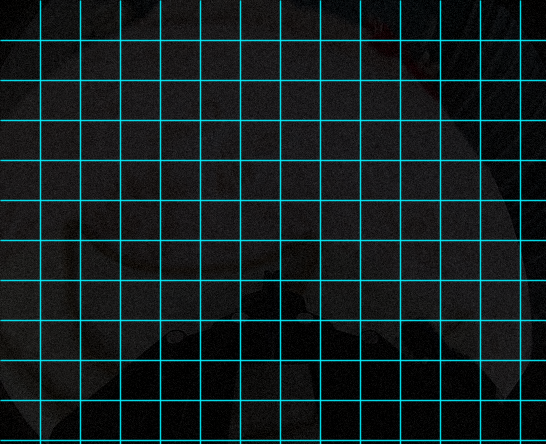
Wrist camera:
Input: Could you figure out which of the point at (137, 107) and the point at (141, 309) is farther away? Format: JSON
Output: {"result": "point at (137, 107)"}
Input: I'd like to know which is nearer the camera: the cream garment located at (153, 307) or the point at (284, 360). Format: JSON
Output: {"result": "point at (284, 360)"}
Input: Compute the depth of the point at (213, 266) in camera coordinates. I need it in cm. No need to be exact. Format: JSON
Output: {"result_cm": 13}
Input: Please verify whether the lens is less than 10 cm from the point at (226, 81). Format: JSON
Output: {"result": false}
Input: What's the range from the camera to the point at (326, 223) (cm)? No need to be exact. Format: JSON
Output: {"result_cm": 17}
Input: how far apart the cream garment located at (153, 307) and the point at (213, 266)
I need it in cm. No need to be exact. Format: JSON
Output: {"result_cm": 5}
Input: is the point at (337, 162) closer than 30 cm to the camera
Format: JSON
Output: {"result": true}
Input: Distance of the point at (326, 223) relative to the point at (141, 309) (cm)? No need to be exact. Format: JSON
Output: {"result_cm": 15}
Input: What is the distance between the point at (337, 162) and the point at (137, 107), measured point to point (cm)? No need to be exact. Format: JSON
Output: {"result_cm": 25}
